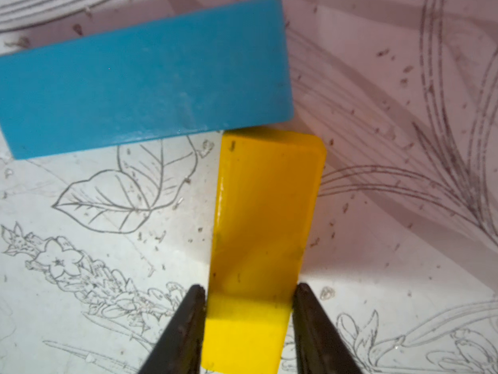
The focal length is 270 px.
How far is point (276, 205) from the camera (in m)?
0.082
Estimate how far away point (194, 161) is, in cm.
9.8
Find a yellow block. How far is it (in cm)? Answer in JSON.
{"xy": [265, 211], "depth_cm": 8.3}
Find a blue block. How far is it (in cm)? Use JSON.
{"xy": [132, 78], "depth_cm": 7.6}
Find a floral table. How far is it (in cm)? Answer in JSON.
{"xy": [453, 119], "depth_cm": 8.5}
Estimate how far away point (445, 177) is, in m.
0.091
